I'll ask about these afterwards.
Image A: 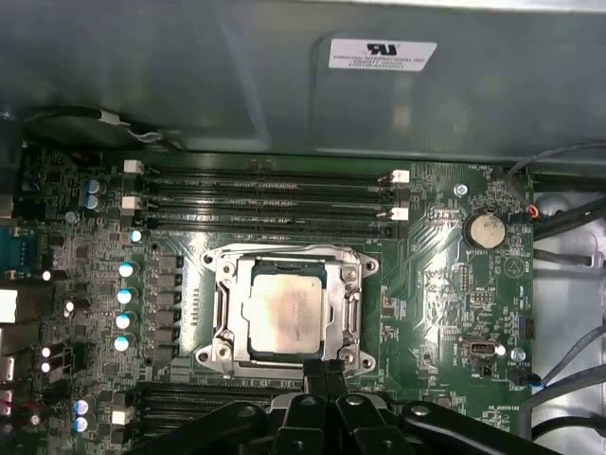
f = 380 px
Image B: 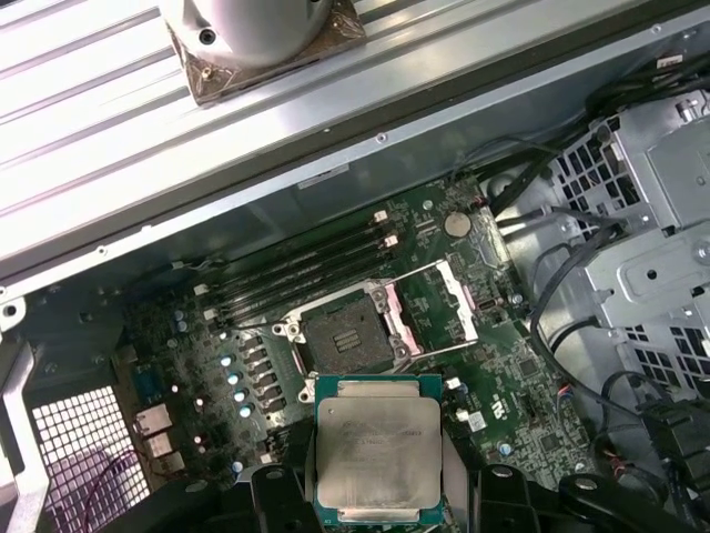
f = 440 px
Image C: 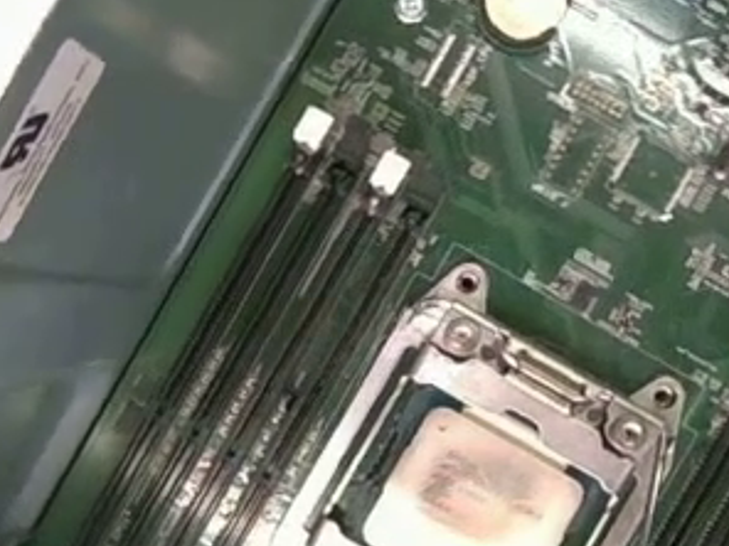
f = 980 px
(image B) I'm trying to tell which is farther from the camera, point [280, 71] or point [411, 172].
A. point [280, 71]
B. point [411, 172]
A
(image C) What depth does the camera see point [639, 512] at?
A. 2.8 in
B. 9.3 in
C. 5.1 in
B
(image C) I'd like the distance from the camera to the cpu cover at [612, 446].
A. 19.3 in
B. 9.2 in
B
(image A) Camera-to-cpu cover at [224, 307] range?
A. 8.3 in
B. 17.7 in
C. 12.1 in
A
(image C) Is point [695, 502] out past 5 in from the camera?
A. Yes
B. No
A
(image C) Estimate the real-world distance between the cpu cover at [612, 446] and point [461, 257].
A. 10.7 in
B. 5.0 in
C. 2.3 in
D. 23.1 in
C
